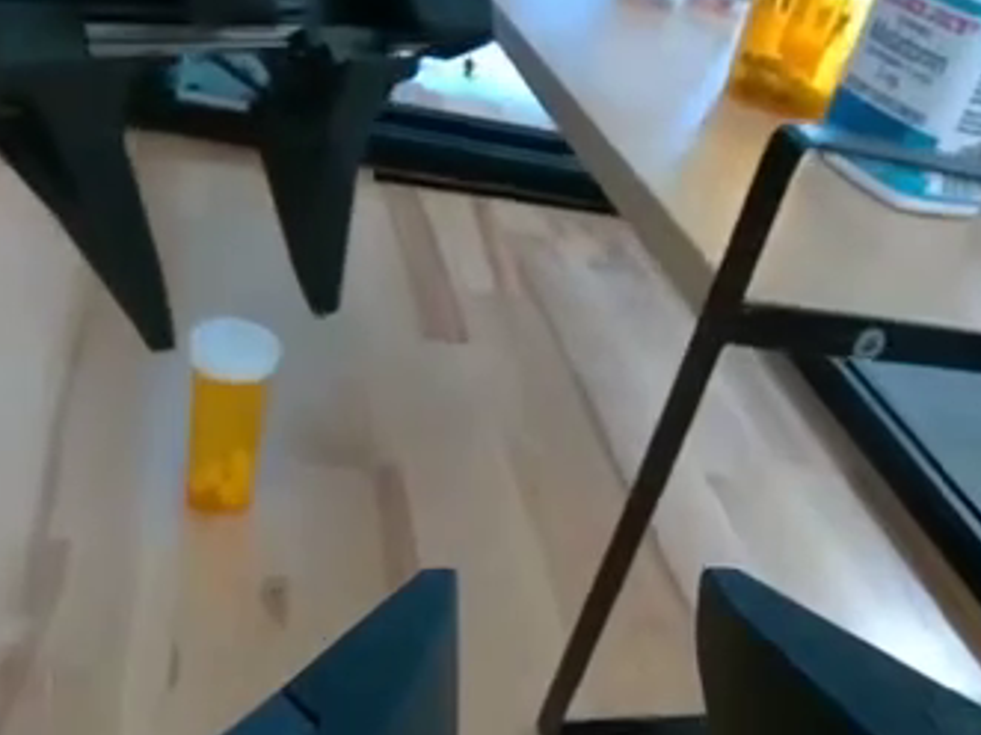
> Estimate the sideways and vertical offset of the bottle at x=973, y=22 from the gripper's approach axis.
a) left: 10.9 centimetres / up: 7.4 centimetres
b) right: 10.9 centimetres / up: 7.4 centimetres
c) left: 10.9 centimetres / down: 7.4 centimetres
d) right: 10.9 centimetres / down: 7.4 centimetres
b
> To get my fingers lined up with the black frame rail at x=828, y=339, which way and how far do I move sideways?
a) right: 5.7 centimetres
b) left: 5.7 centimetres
a
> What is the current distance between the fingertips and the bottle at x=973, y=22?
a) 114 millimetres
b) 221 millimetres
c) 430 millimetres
b
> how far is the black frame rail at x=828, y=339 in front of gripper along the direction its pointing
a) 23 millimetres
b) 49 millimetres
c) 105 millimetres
c
